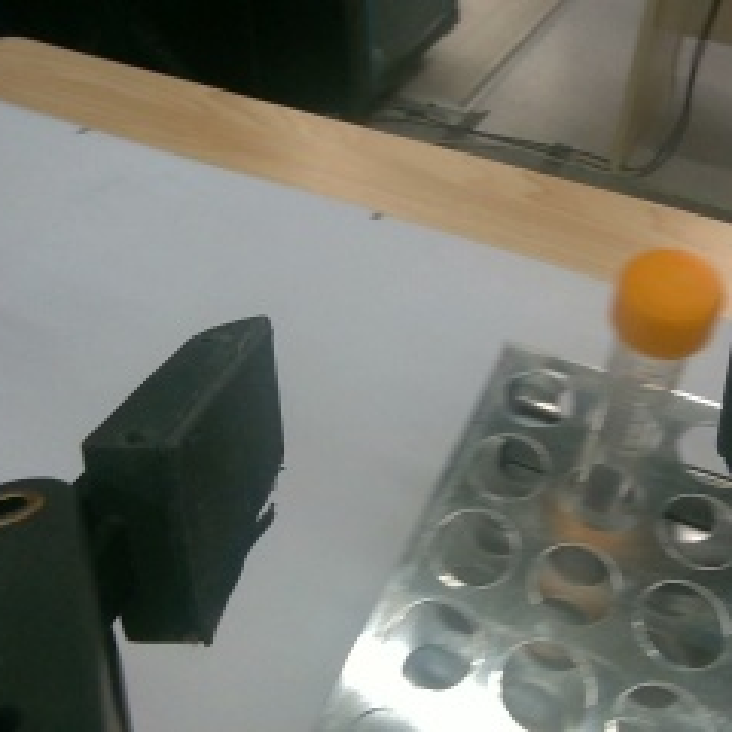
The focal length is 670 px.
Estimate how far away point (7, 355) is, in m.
0.281
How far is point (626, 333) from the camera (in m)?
0.134
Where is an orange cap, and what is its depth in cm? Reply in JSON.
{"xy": [666, 285], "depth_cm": 12.9}
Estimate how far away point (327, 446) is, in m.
0.255
